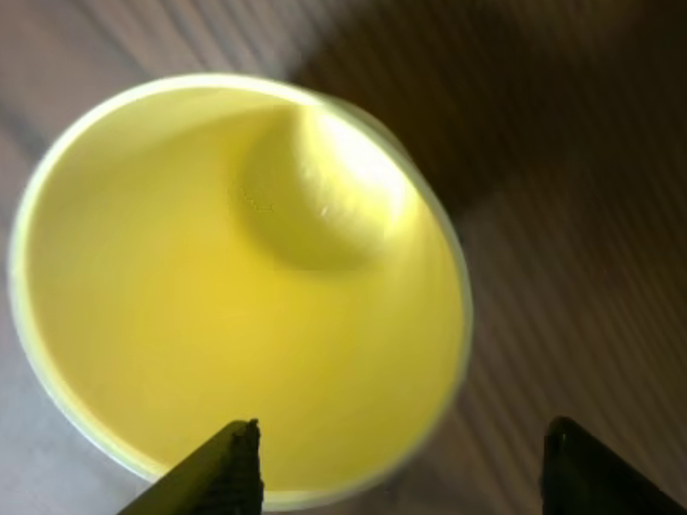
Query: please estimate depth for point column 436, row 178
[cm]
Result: 16.4
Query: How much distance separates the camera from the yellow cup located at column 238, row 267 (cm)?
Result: 15.7
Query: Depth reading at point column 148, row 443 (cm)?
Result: 10.8
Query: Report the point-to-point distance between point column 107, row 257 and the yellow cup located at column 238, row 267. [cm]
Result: 4.5
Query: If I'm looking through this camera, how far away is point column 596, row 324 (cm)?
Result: 17.4
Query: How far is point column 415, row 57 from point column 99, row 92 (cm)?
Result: 9.3
